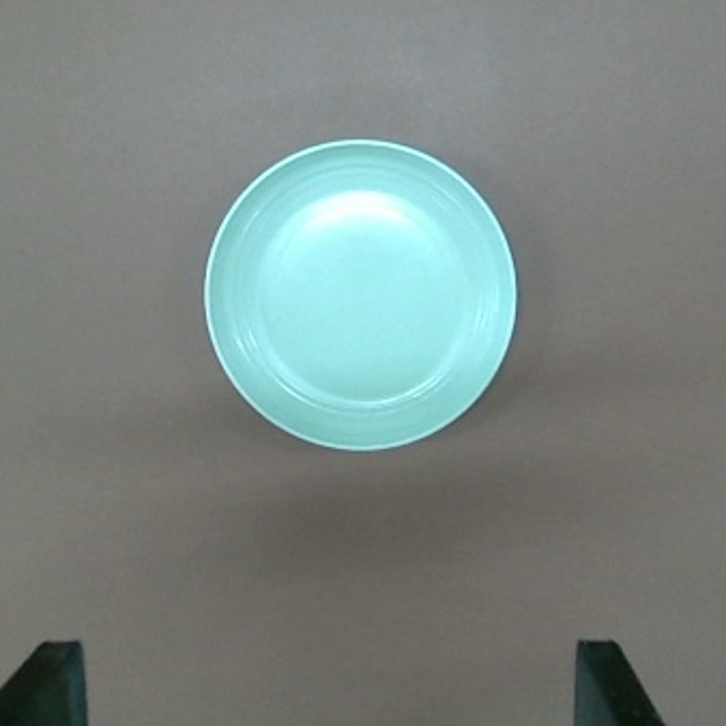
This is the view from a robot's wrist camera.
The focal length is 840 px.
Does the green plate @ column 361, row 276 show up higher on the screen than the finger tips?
Yes.
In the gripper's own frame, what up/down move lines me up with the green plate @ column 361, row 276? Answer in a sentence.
The up/down move of the end effector in its own frame that lines it up with the green plate @ column 361, row 276 is 73 millimetres up.
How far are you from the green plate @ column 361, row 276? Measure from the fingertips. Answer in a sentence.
The green plate @ column 361, row 276 is located 397 millimetres from the end effector's fingertips.
